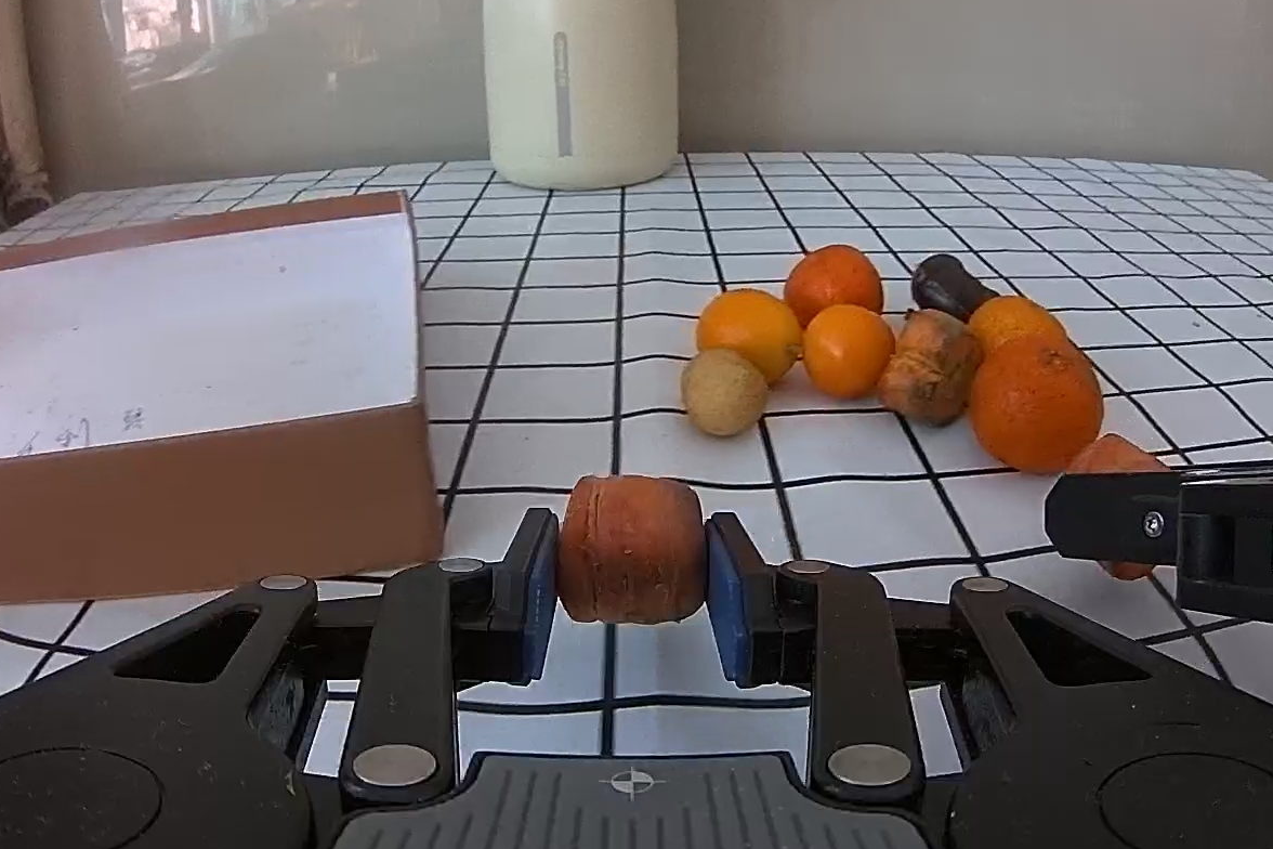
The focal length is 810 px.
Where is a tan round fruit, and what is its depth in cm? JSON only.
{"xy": [720, 382], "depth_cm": 24.3}
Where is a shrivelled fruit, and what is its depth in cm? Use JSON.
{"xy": [630, 563], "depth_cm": 13.7}
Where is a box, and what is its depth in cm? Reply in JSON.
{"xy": [191, 402], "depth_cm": 27.0}
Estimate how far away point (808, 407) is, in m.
0.266
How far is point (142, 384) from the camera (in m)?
0.281
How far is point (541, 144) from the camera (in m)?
0.511
